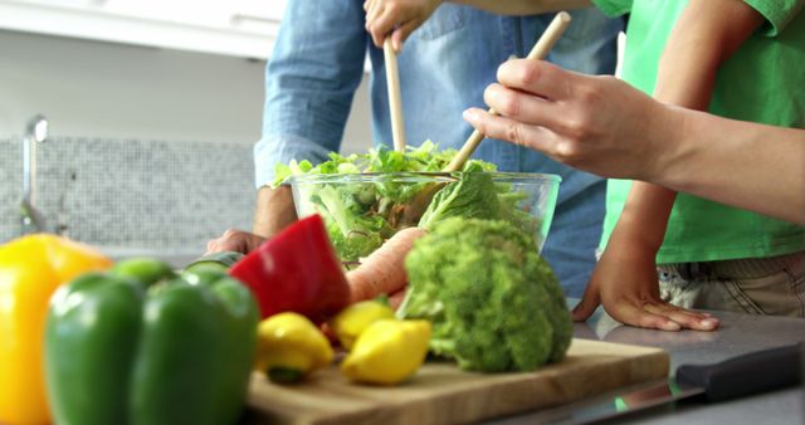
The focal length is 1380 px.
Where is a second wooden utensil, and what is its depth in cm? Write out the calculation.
Position in the image: (477, 137)
Opposite edges: (406, 223), (567, 14)
Apparent size = sqrt((567 - 406)^2 + (223 - 14)^2) = 264 px
Actual size: about 25.0 cm
Distance = focal length * actual size / apparent size = 1380 * 25.0 / 264 = 130.7 cm
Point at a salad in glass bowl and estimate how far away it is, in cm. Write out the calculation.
Position in the image: (411, 195)
Opposite edges: (273, 182), (555, 198)
Apparent size = sqrt((555 - 273)^2 + (198 - 182)^2) = 282 px
Actual size: about 27.0 cm
Distance = focal length * actual size / apparent size = 1380 * 27.0 / 282 = 132.1 cm
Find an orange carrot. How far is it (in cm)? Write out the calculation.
Position in the image: (384, 267)
Opposite edges: (352, 302), (419, 228)
Apparent size = sqrt((419 - 352)^2 + (302 - 228)^2) = 100 px
Actual size: about 8.1 cm
Distance = focal length * actual size / apparent size = 1380 * 8.1 / 100 = 111.8 cm
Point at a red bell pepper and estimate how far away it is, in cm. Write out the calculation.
Position in the image: (296, 273)
Opposite edges: (235, 263), (347, 284)
Apparent size = sqrt((347 - 235)^2 + (284 - 263)^2) = 114 px
Actual size: about 8.2 cm
Distance = focal length * actual size / apparent size = 1380 * 8.2 / 114 = 99.3 cm
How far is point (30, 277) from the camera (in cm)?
88.5
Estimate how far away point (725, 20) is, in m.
1.34
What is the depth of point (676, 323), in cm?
122.1
